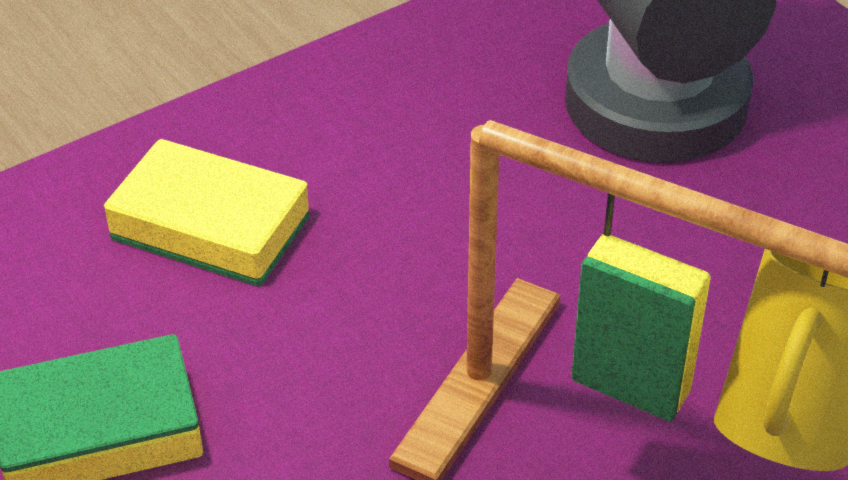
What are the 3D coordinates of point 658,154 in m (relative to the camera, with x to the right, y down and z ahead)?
(0.157, -0.057, 1.062)

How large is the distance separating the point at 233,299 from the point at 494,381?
178 millimetres

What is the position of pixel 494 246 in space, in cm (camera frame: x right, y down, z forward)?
(3.8, 0.3, 84.8)

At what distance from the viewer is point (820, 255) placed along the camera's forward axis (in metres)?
0.730

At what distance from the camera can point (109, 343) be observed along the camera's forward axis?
0.959 m

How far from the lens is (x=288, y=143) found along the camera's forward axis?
1089 mm

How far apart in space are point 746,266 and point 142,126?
42.4cm

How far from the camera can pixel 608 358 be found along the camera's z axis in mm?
822

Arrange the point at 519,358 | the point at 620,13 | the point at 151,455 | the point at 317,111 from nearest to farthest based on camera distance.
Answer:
the point at 151,455 < the point at 519,358 < the point at 620,13 < the point at 317,111

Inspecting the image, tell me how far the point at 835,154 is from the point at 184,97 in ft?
1.493

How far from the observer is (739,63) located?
109.3 centimetres

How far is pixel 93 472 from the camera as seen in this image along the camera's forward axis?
877mm

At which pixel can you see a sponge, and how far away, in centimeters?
(98, 413), 88.0 centimeters

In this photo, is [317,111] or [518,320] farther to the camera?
[317,111]

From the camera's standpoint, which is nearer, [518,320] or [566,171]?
[566,171]

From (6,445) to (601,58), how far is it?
19.07 inches

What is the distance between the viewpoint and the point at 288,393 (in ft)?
3.050

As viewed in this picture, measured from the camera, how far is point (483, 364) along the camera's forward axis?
35.86 inches
